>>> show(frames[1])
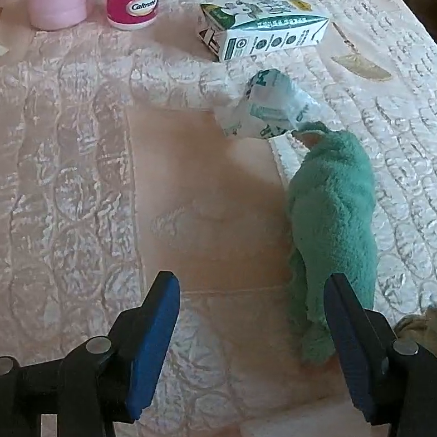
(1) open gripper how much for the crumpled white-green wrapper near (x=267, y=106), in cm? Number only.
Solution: 4
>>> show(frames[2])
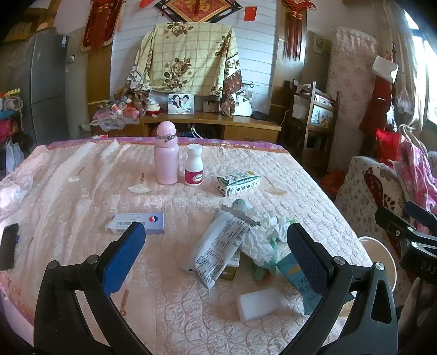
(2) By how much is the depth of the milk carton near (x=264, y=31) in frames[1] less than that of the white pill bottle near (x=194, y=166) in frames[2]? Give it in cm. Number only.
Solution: 16
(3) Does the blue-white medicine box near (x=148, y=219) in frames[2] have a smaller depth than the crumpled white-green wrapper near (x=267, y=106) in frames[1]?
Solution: No.
